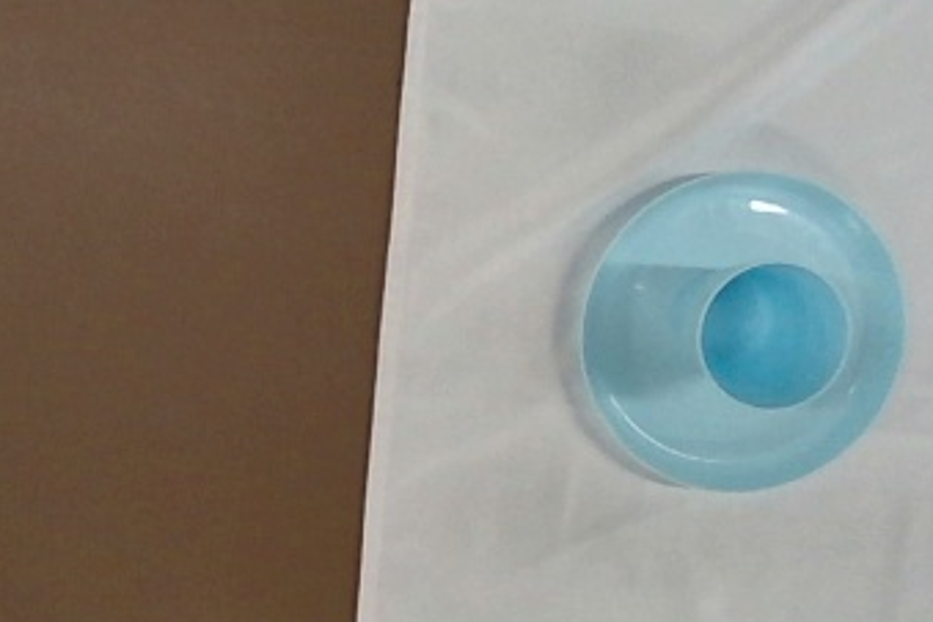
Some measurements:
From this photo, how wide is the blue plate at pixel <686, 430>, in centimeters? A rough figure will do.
Approx. 19 centimeters
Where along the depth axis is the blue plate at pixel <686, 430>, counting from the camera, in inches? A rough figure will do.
Approx. 25 inches
